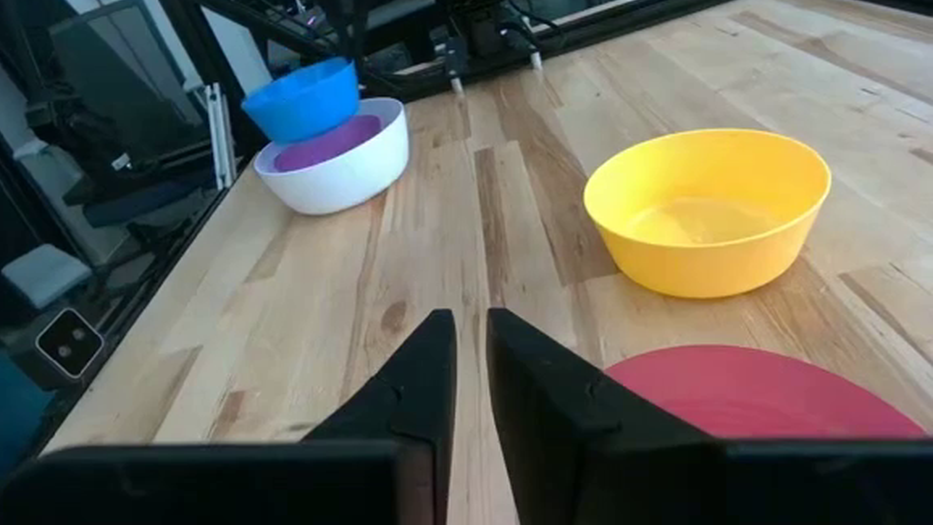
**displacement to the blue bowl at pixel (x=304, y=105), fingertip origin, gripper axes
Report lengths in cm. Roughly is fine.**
left by 13, up by 0, forward by 39

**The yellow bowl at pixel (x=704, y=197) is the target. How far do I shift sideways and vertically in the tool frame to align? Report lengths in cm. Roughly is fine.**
right by 17, down by 4

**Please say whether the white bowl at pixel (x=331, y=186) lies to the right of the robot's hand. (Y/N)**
N

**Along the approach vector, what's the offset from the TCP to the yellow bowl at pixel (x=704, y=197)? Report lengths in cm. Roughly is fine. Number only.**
23

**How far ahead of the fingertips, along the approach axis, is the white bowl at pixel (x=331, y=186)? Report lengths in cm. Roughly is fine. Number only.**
38

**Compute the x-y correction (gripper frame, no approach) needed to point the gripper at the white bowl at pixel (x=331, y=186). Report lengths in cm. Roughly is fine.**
left by 10, down by 7

